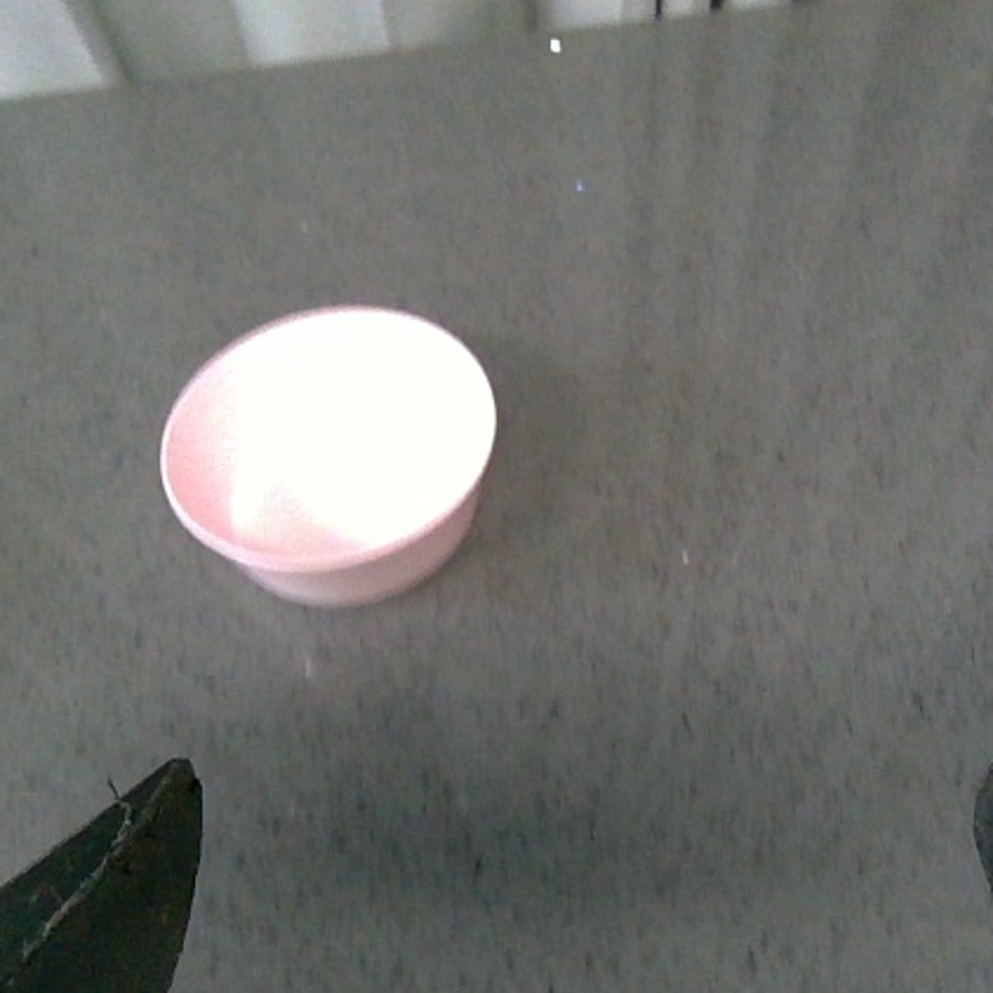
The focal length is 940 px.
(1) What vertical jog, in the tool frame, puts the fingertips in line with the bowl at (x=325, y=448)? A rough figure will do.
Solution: down: 3 inches
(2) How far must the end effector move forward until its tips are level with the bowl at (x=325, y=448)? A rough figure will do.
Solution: 11 inches
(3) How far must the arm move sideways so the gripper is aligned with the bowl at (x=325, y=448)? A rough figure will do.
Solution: left: 3 inches
